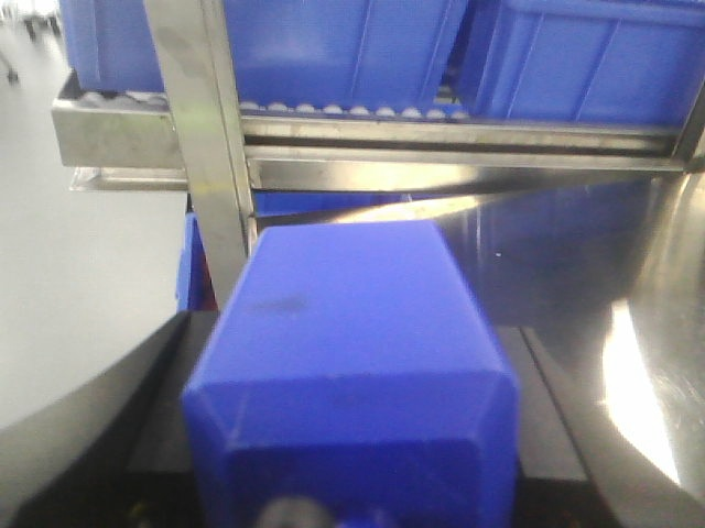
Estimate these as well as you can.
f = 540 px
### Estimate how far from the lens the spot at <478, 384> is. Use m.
0.068 meters

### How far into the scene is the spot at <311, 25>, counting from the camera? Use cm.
61.0 centimeters

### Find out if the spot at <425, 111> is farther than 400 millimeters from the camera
yes

